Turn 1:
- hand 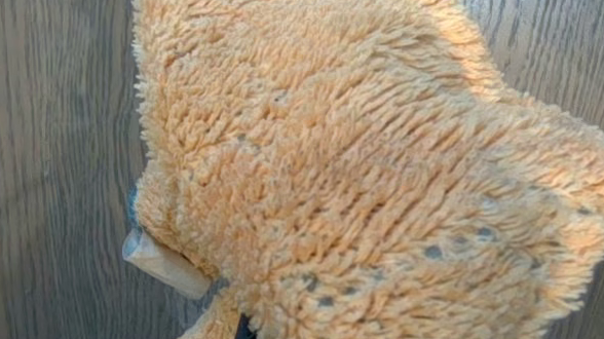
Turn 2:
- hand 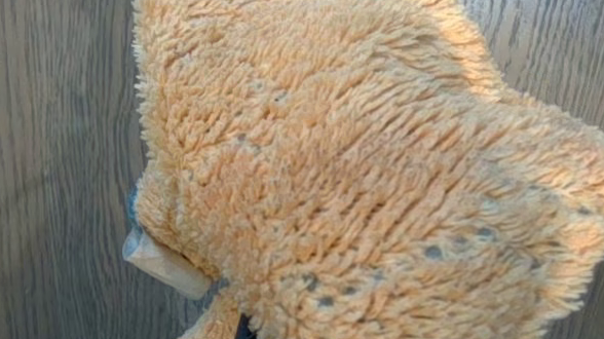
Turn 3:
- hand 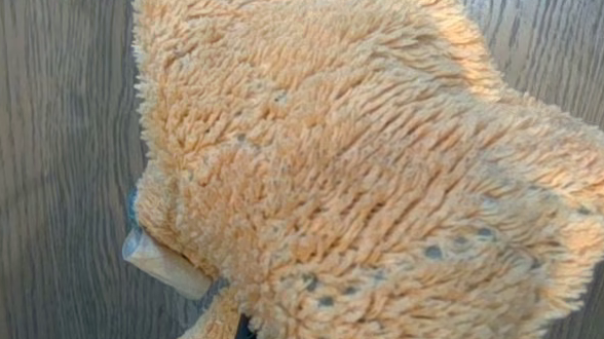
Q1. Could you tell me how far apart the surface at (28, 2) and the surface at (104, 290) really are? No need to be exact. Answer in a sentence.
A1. Measured point to point, the surface at (28, 2) and the surface at (104, 290) are 190 millimeters apart.

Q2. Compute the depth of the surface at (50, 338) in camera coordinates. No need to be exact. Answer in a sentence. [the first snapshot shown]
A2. The camera is separated from the surface at (50, 338) by 461 millimeters.

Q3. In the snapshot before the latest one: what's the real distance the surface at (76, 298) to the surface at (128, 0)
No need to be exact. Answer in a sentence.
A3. The direct distance between the surface at (76, 298) and the surface at (128, 0) works out to 204 millimeters.

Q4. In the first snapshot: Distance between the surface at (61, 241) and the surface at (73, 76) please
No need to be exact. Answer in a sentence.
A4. A straight line from the surface at (61, 241) to the surface at (73, 76) would be 112 millimeters long.

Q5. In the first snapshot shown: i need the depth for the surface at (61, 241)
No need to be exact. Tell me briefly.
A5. The surface at (61, 241) sits 437 millimeters from the camera.

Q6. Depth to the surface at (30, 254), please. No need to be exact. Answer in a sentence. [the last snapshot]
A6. Looking through the camera, the surface at (30, 254) is about 441 millimeters away.

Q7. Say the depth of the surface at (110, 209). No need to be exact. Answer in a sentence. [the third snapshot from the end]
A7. The distance from the camera to the surface at (110, 209) is 431 millimeters.

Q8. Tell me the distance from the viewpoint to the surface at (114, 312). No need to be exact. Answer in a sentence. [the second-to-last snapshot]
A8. The camera is separated from the surface at (114, 312) by 454 millimeters.

